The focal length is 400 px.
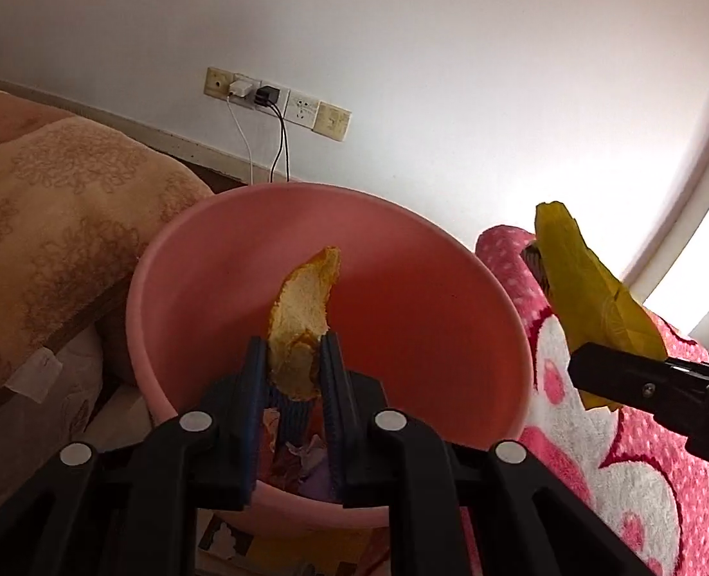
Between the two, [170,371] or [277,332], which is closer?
[277,332]

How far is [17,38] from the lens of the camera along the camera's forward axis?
938 mm

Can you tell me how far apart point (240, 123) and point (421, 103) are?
0.520 m

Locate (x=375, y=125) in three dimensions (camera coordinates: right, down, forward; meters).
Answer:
(0.063, -0.409, 0.951)

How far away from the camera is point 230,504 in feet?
0.223

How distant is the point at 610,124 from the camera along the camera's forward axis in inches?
30.55

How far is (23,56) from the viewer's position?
0.993 meters

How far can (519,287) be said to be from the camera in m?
0.289

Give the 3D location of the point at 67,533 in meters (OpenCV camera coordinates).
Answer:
(-0.044, 0.043, 0.043)

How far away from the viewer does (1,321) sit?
0.477 feet

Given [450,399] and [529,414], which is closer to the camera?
[529,414]

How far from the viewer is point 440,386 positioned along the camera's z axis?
0.885 feet

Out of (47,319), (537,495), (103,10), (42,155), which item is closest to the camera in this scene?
(537,495)

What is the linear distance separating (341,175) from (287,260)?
825mm

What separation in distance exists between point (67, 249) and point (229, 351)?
0.515 feet

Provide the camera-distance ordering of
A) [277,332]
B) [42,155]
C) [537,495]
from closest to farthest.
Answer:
[537,495], [277,332], [42,155]

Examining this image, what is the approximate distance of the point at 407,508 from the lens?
61 mm

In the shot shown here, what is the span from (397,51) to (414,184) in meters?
0.357

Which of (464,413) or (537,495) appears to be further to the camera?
(464,413)

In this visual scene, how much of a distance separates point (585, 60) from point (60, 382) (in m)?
1.075

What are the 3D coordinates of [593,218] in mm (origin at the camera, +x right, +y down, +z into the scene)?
(673, -167, 946)

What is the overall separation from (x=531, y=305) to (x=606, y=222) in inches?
35.46

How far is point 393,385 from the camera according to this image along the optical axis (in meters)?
0.309
